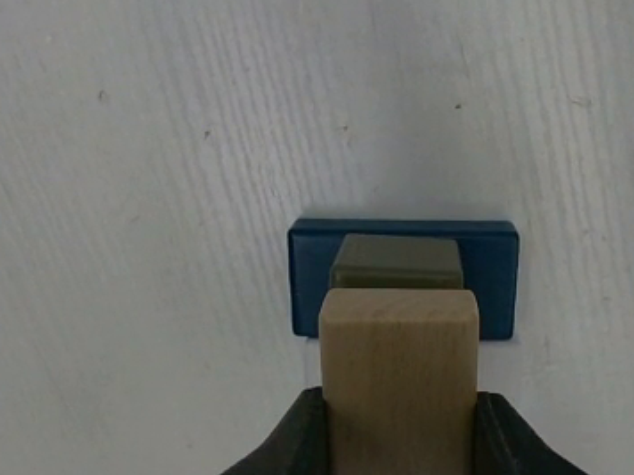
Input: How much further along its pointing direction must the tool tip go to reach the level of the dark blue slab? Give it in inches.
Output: 1.7 inches
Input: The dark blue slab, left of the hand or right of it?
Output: right
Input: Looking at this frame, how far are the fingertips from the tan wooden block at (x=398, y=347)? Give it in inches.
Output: 0.9 inches
